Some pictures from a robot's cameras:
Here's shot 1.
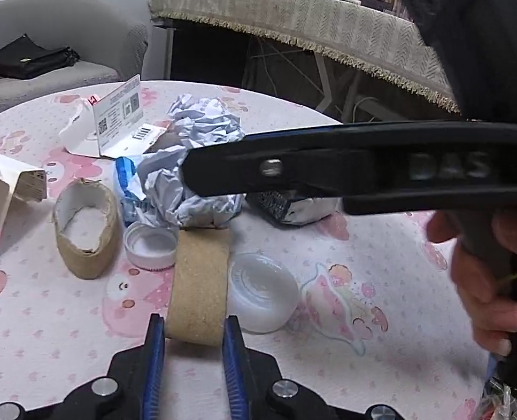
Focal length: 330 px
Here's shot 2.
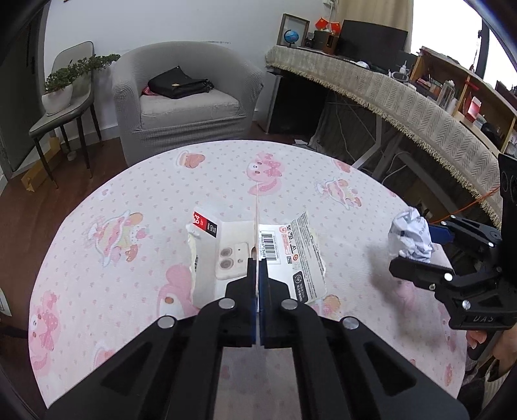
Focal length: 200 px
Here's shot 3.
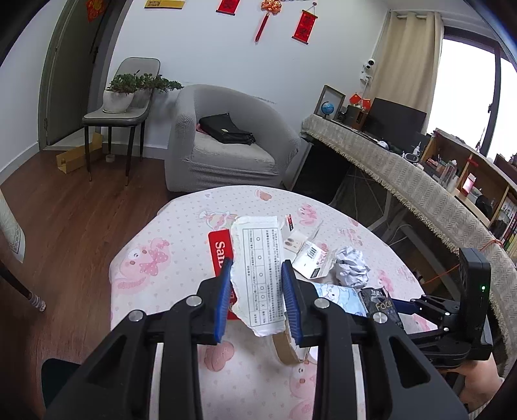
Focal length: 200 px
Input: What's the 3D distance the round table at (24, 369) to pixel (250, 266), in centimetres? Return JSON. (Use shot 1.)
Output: {"answer_cm": 10.9}
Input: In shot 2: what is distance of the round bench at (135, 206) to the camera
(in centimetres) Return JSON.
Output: {"answer_cm": 16.2}
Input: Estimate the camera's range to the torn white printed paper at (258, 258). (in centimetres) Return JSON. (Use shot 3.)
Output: {"answer_cm": 11.7}
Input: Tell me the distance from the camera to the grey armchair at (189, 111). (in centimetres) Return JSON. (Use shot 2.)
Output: {"answer_cm": 74.9}
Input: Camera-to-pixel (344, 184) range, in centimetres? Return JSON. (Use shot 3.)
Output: {"answer_cm": 166.0}
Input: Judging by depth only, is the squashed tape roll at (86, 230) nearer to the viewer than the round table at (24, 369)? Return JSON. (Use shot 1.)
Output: {"answer": false}
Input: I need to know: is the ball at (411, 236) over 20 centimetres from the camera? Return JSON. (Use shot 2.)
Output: {"answer": false}
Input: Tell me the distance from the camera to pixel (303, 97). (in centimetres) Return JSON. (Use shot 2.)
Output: {"answer_cm": 125.6}
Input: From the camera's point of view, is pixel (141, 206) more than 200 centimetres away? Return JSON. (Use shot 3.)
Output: {"answer": false}
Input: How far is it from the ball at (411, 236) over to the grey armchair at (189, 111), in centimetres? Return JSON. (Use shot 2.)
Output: {"answer_cm": 88.7}
